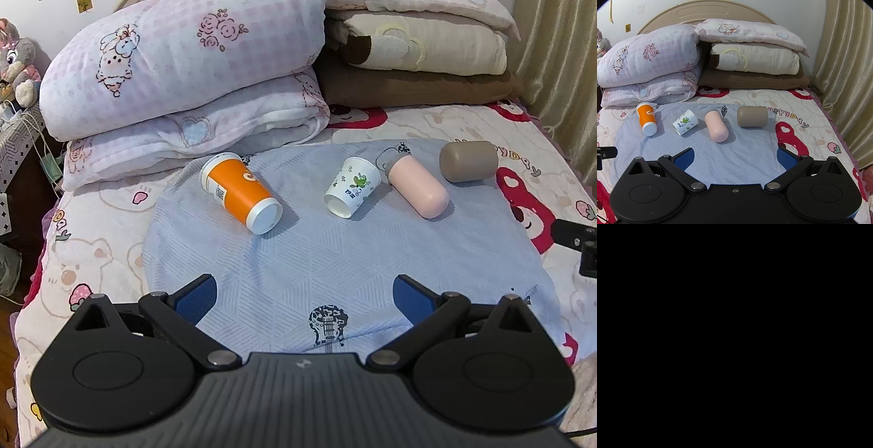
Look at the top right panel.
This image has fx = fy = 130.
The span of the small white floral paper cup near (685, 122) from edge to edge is 59mm.
